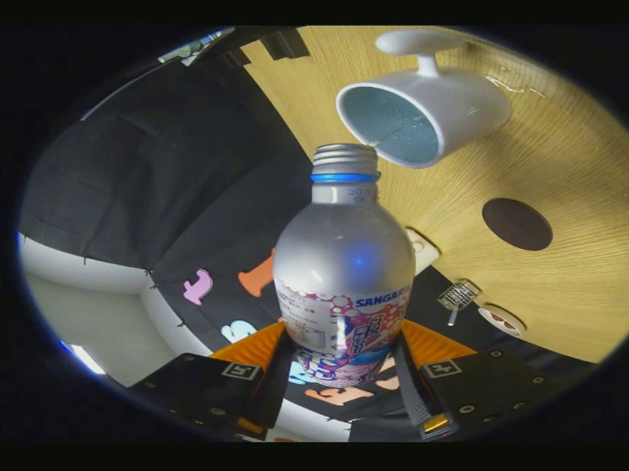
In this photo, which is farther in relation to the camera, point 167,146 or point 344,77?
point 167,146

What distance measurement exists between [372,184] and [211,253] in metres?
0.874

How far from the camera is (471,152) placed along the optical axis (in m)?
0.125

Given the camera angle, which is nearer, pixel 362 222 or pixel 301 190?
pixel 362 222

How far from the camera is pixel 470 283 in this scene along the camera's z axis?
0.368 metres

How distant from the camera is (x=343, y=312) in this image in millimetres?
79

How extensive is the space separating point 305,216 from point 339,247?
0.023 m

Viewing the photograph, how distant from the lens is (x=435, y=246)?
1.291 feet

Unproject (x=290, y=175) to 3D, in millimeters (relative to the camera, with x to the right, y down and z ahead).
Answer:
(-90, -251, 793)

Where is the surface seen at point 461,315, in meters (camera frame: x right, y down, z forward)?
(0.515, 0.324, 0.616)

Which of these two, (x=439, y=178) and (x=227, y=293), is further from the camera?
(x=227, y=293)

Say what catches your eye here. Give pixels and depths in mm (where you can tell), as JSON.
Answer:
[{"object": "white cup", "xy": [424, 115]}, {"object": "table", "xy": [574, 288]}, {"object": "dark round coaster", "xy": [516, 224], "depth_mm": 133}, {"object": "bottle", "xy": [343, 261], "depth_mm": 75}]

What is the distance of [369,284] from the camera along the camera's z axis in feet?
0.248

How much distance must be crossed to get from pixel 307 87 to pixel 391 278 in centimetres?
27.9

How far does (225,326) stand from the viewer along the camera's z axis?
792mm

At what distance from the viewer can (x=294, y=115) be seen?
0.361m

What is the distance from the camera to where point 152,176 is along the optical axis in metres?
0.524

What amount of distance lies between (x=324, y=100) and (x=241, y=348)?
29.6 centimetres
